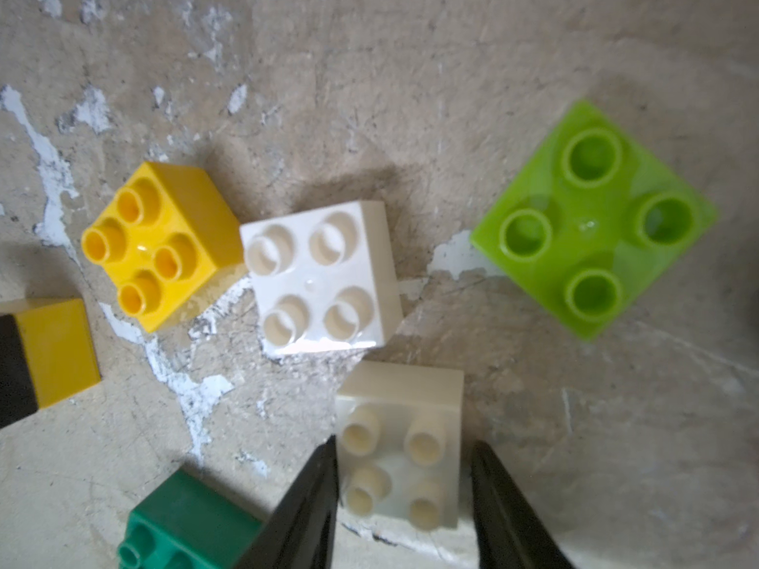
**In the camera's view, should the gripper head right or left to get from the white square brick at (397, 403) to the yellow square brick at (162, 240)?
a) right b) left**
b)

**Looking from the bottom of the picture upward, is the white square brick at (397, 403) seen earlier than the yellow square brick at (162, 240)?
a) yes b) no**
a)

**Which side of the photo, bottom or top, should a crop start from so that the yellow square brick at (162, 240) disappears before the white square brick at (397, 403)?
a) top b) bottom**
a)

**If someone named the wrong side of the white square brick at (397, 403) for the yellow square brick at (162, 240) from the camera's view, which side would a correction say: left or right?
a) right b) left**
b)

